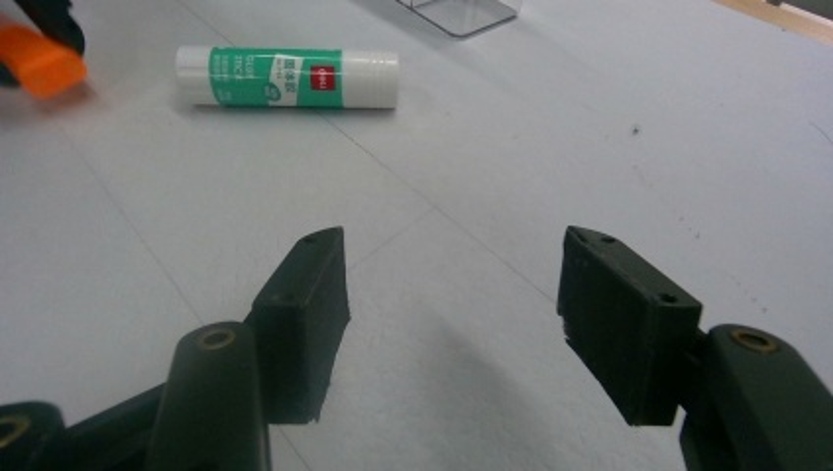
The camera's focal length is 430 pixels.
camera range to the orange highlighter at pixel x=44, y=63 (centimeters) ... 17
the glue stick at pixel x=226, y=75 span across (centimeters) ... 2
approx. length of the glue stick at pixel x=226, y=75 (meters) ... 0.09
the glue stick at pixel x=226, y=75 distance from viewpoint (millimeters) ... 184
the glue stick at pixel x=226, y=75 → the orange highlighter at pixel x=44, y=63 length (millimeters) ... 71
